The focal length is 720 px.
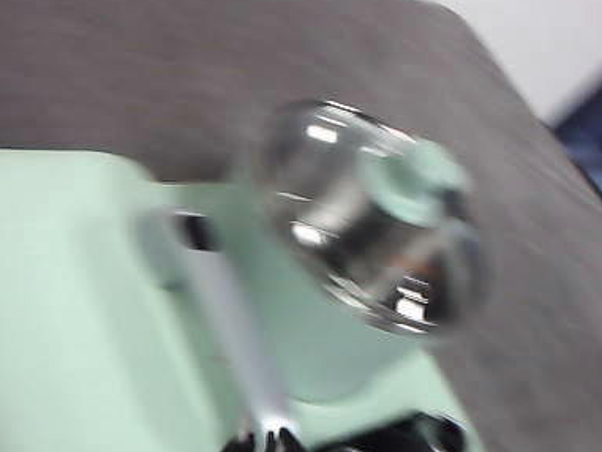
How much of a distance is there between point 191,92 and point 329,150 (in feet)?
0.769

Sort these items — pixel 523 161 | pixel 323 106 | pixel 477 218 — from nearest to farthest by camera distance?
pixel 323 106
pixel 477 218
pixel 523 161

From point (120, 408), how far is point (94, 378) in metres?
0.018

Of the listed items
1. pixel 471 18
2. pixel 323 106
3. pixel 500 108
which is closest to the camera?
pixel 323 106

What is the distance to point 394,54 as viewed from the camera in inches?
36.32

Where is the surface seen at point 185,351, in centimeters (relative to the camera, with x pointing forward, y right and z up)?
(33.6, -5.5, -6.0)

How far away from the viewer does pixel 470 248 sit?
431 millimetres

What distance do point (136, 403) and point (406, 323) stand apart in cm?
13.9

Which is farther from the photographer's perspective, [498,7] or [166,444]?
[498,7]

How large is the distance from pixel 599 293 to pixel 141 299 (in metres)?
0.639

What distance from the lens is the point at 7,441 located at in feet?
0.872

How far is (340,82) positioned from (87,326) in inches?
21.18

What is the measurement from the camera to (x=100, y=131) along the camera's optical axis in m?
0.535

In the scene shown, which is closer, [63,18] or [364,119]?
[364,119]

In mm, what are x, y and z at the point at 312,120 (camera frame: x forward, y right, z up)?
(426, 6, 61)

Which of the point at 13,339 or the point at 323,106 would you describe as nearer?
the point at 13,339

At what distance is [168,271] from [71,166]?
0.084 meters

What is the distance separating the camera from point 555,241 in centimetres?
84.8

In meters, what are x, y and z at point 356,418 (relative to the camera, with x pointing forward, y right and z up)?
(0.418, 0.033, -0.113)

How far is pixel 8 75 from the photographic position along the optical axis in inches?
20.41

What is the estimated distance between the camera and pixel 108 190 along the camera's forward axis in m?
0.378

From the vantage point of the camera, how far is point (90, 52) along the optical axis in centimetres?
58.8

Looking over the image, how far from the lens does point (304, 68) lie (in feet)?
2.533
